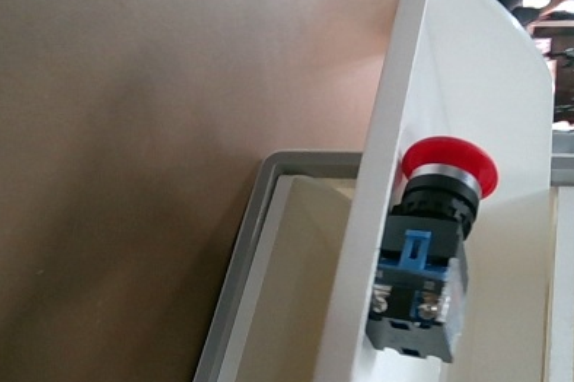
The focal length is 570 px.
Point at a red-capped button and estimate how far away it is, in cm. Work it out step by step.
Location: (433, 150)
Edge pixels: (408, 151), (498, 175)
Apparent span = sqrt((498 - 408)^2 + (175 - 151)^2) = 93 px
Real span: about 3.7 cm
Distance = focal length * real span / apparent span = 570 * 3.7 / 93 = 22.7 cm
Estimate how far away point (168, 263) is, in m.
0.326
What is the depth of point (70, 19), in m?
0.247
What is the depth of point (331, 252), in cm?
41.8
